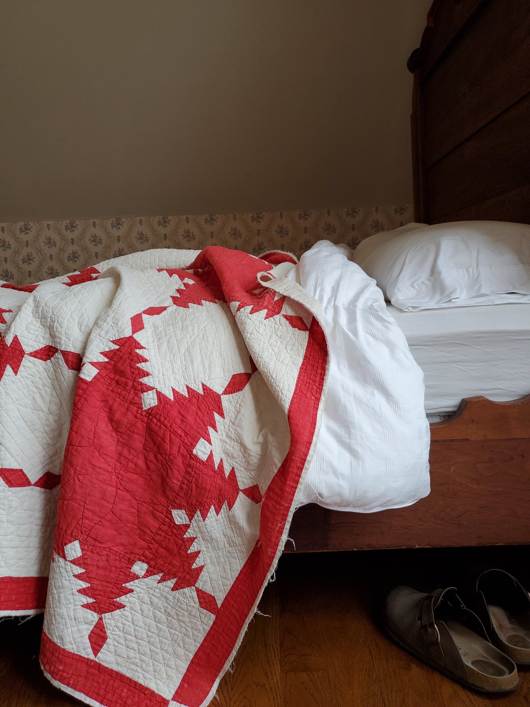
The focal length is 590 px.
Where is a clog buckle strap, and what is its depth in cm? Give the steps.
Position in the image: (430, 616)
Edge pixels: (426, 645), (438, 589)
Size in pixels = √((438 − 426)² + (645 − 589)²) = 57 px
Physical size ≈ 12.1 cm
Depth = focal length × physical size / size in pixels = 590 × 12.1 / 57 = 125.2 cm
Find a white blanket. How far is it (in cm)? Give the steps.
Position in the image: (365, 395)
Edge pixels: (341, 247), (382, 510)
Size in pixels = √((382 − 341)² + (510 − 247)²) = 266 px
Physical size ≈ 50.2 cm
Depth = focal length × physical size / size in pixels = 590 × 50.2 / 266 = 111.3 cm
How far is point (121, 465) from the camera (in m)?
1.087
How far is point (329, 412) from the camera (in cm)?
110.4
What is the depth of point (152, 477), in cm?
108.6
